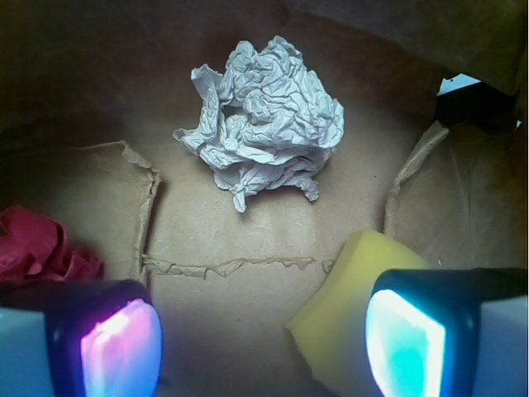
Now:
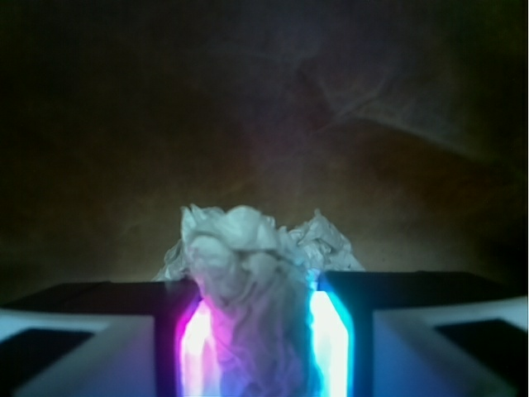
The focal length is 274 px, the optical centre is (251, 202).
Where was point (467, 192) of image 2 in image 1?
[378, 73]
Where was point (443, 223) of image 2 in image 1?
[366, 96]
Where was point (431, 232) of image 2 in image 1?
[359, 102]
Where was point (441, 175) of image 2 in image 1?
[360, 61]
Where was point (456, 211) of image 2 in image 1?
[373, 87]
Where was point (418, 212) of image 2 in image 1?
[349, 87]
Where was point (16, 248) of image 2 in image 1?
[105, 108]
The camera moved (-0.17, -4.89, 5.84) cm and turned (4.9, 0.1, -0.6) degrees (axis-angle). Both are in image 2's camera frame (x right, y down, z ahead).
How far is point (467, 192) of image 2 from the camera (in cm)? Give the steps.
In image 1: (378, 73)
Lens distortion: too large to triangulate
Depth by eye: about 7.8 cm
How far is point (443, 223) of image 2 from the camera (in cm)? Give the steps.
In image 1: (366, 96)
Lens distortion: too large to triangulate
Depth by eye: about 8.3 cm
